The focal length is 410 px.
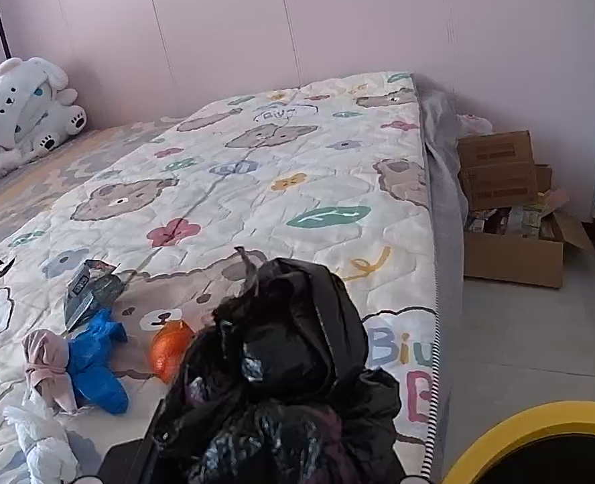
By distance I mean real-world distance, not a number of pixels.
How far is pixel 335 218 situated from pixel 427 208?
0.13 m

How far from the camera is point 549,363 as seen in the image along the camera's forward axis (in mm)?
960

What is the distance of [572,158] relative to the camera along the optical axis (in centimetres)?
133.7

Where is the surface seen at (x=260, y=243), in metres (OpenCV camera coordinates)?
(-0.045, 0.001, 0.504)

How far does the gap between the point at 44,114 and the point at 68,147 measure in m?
0.31

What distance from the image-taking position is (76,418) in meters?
0.28

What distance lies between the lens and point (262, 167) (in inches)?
31.64

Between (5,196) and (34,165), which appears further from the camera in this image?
(34,165)

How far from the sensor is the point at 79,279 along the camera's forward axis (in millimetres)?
392

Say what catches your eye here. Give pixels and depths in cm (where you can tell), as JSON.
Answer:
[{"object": "white plush toy", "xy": [26, 117], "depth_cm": 175.1}, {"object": "orange peel", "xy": [171, 348]}, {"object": "dark wrapper", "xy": [90, 291], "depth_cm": 39.6}, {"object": "pink cloth wad", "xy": [49, 369], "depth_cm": 29.5}, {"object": "blue glove", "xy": [100, 362], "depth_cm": 32.2}]

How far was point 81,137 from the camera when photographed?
193.8 cm

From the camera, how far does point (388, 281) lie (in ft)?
1.32

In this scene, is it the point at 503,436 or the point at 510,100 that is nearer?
the point at 503,436

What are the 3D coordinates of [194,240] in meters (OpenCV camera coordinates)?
(-0.141, -0.003, 0.557)

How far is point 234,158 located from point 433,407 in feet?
2.42

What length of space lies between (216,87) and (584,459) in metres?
1.82

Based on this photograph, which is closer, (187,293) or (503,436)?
(503,436)

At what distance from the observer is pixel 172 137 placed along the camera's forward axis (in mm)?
1269
